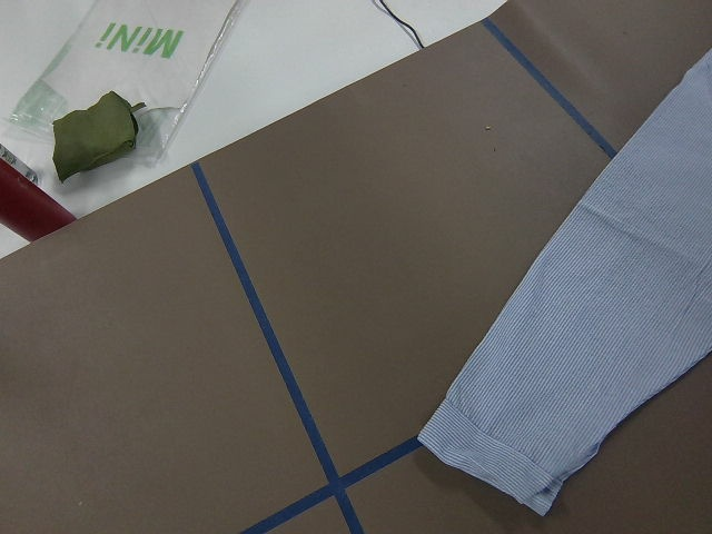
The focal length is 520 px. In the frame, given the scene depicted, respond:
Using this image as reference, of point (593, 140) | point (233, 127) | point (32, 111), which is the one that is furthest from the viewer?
point (32, 111)

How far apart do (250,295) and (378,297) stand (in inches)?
5.24

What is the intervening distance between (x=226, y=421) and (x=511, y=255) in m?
0.317

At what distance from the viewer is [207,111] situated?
0.789m

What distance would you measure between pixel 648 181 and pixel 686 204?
0.136 ft

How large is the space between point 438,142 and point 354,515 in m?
0.389

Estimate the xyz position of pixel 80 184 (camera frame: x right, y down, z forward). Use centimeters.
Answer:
(-40.9, -12.7, 76.6)

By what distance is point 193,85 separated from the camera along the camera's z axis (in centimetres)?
81.6

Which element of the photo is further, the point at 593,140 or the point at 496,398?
the point at 593,140

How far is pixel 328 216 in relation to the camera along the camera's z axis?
56.1 centimetres

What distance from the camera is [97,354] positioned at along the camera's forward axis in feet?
1.744

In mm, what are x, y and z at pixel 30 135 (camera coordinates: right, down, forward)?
(-521, -216, 823)

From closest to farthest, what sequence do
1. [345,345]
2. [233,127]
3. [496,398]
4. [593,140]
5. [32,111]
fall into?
1. [496,398]
2. [345,345]
3. [593,140]
4. [233,127]
5. [32,111]

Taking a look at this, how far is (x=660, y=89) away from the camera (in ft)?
1.857

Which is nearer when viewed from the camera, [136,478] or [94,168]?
[136,478]

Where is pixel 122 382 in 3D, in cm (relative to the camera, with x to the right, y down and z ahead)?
(-23.3, 11.2, 51.5)

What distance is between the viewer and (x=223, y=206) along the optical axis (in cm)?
58.5

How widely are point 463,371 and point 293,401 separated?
0.159 metres

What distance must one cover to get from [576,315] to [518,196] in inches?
5.40

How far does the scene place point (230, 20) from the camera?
2.840 ft

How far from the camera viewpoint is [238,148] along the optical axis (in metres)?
0.617

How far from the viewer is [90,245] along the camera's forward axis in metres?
0.590

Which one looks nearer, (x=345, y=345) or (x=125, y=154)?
(x=345, y=345)
